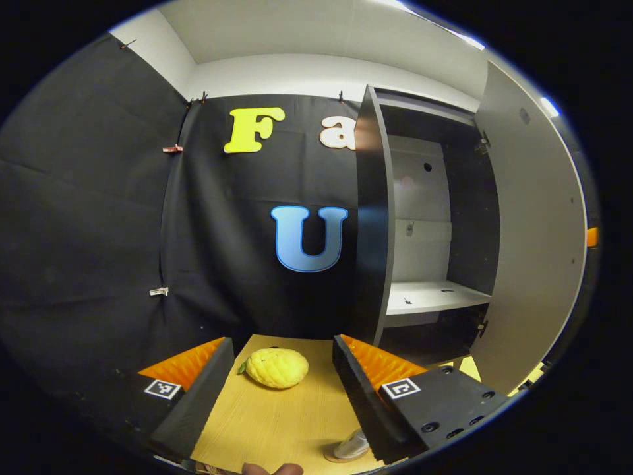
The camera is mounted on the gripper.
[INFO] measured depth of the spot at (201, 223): 76.4 cm
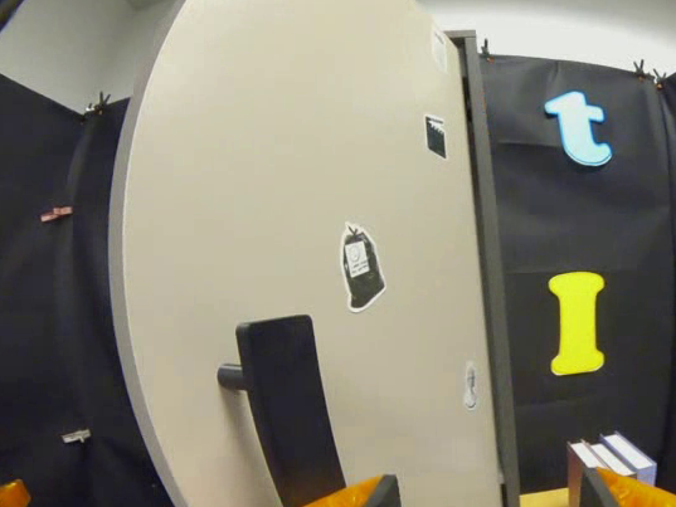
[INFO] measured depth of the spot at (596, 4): 122.9 cm
